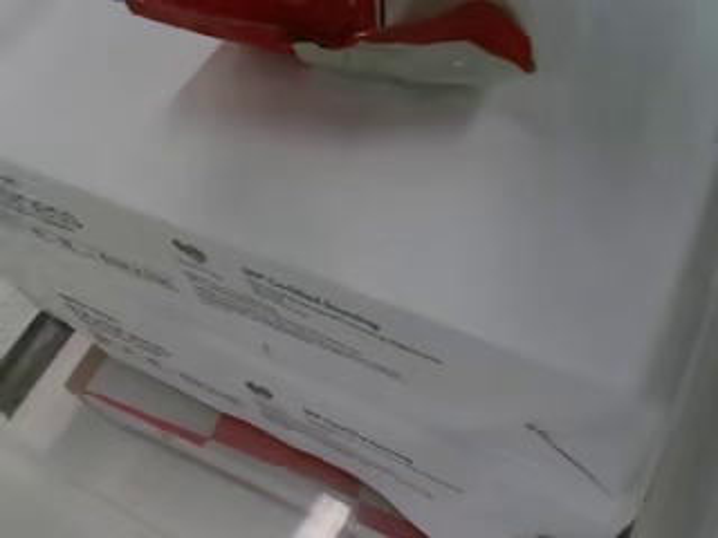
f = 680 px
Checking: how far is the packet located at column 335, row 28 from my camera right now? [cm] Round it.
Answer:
Close to 15 centimetres.
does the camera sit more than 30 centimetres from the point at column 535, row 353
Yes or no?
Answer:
no
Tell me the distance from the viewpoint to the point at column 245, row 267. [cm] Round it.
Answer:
About 14 centimetres from the camera.
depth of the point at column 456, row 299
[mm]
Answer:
It's about 126 millimetres away.
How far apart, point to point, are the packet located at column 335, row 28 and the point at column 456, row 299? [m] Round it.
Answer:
Roughly 0.06 metres in a straight line.
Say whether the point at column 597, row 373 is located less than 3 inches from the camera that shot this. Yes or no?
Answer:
no
